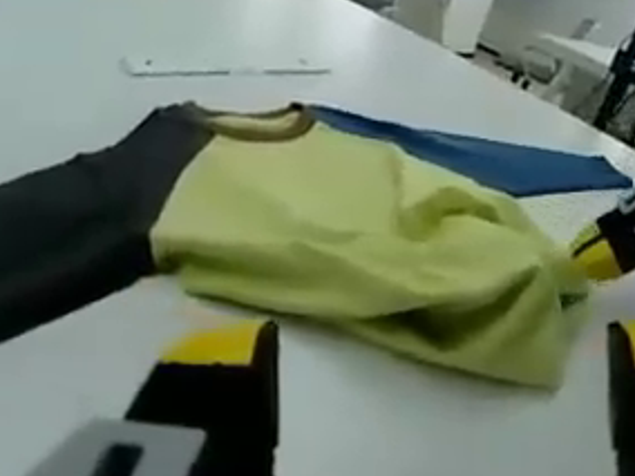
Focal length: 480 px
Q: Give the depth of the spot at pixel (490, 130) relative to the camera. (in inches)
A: 23.7 in
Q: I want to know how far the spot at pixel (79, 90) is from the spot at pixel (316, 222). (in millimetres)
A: 287 mm
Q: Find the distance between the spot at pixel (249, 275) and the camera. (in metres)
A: 0.270 m
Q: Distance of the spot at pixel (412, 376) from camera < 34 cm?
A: yes
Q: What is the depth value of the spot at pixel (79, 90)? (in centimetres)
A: 42.0 cm
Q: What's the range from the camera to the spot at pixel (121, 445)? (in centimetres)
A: 7.0 cm
